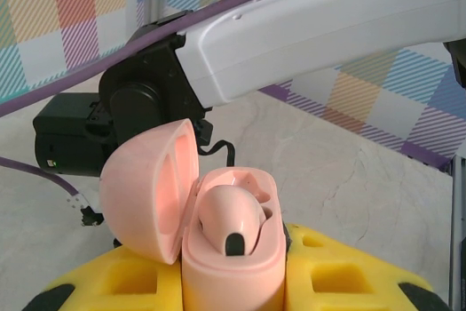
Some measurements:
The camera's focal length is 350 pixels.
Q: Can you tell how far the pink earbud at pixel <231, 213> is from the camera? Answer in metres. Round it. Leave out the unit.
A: 0.06
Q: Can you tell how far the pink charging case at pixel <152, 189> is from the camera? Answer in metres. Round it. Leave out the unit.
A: 0.06
